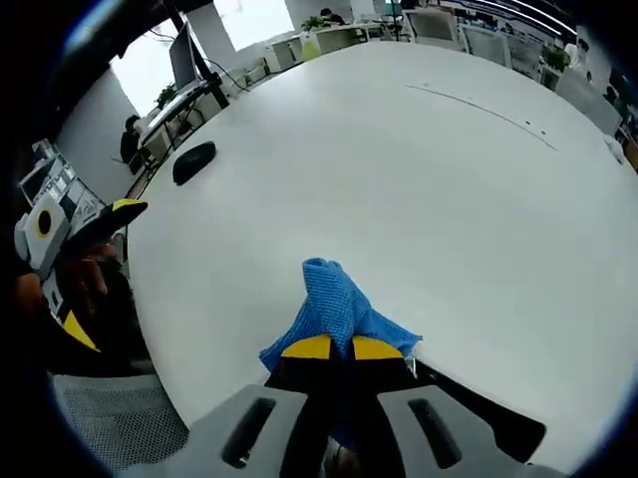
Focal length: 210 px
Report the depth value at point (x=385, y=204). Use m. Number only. 0.176
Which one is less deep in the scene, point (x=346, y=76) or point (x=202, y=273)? point (x=202, y=273)
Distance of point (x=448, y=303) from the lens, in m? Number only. 0.125
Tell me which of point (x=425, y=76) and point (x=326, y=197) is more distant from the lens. point (x=425, y=76)
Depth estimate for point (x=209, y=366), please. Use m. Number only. 0.141
